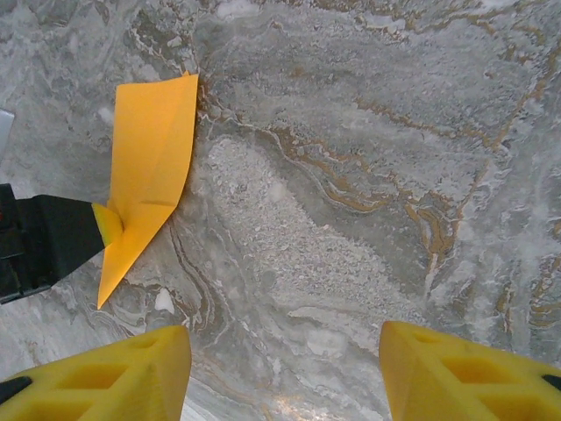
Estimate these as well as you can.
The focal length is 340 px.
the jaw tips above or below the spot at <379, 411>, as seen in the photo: above
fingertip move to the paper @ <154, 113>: left: 10cm, up: 3cm, forward: 21cm
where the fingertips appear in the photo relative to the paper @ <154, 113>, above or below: below
